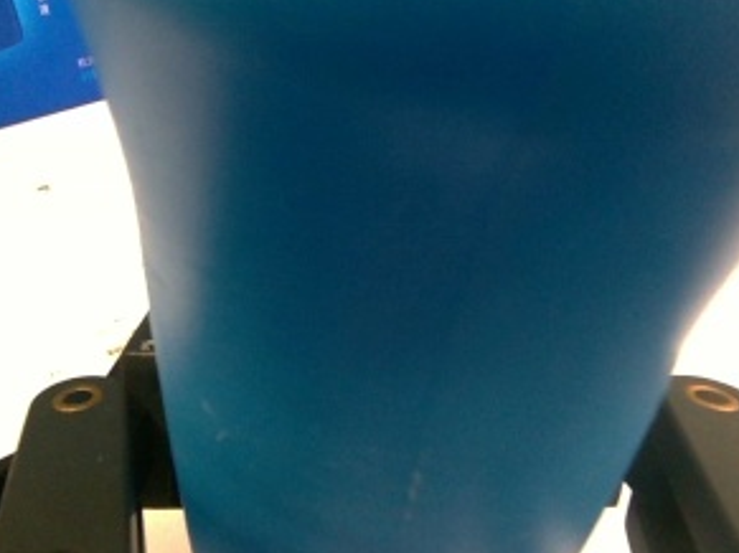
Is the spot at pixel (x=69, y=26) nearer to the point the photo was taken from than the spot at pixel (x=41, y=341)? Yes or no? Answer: No.
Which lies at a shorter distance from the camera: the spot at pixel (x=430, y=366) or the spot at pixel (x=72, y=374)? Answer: Between the spot at pixel (x=430, y=366) and the spot at pixel (x=72, y=374), the one more in the foreground is the spot at pixel (x=430, y=366).
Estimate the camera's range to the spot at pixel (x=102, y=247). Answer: The spot at pixel (x=102, y=247) has a depth from the camera of 9.5 in.
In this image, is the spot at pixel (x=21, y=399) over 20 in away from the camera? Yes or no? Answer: No.
